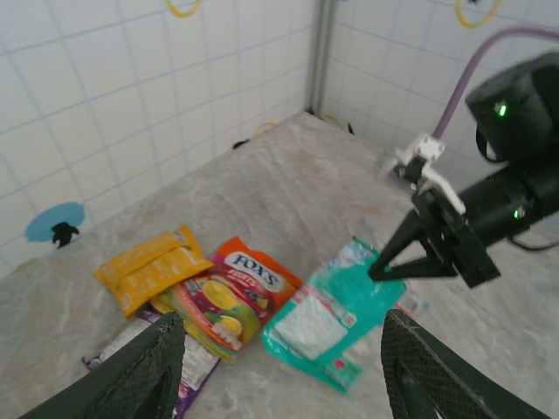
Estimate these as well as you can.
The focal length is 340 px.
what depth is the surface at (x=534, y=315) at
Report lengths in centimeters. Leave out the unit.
48.4
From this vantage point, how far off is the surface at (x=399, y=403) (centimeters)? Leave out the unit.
8.2
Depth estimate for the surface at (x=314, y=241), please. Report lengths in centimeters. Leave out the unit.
56.5
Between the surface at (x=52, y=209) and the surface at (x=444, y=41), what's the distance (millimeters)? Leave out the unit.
727
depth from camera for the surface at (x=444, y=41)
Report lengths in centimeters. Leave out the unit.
62.1
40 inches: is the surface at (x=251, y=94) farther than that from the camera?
No.
